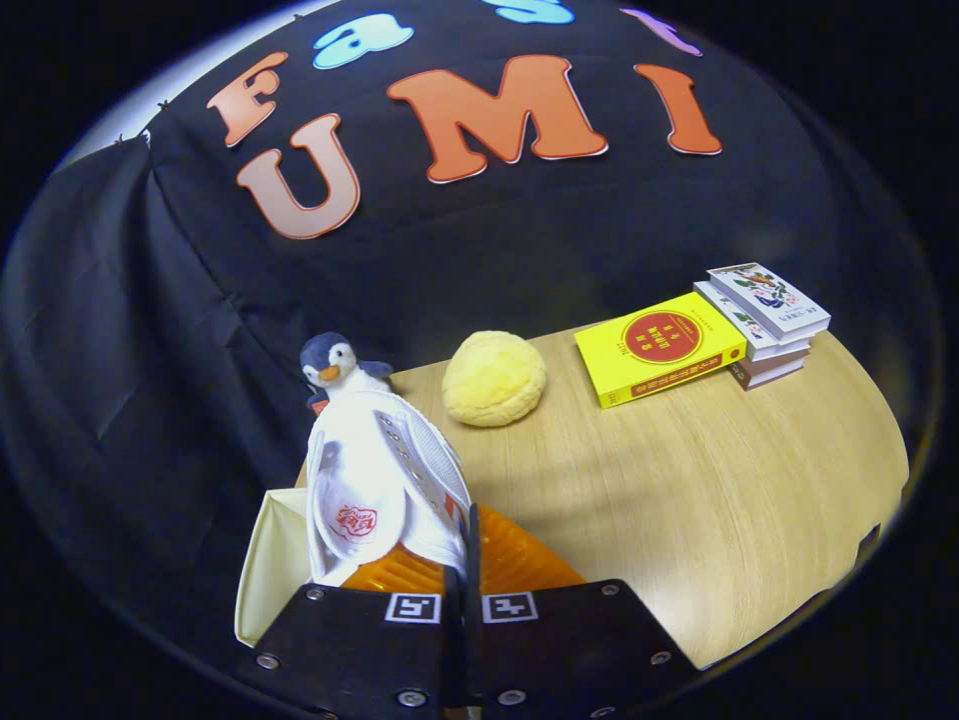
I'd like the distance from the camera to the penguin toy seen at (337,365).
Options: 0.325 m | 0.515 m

0.515 m

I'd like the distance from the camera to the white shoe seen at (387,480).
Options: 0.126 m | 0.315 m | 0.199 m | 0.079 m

0.126 m

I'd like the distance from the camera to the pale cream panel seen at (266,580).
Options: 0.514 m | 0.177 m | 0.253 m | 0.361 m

0.253 m

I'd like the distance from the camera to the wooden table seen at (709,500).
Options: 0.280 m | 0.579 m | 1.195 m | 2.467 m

0.280 m

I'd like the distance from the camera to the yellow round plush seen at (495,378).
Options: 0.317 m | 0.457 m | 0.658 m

0.457 m

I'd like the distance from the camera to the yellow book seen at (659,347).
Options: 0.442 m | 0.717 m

0.442 m

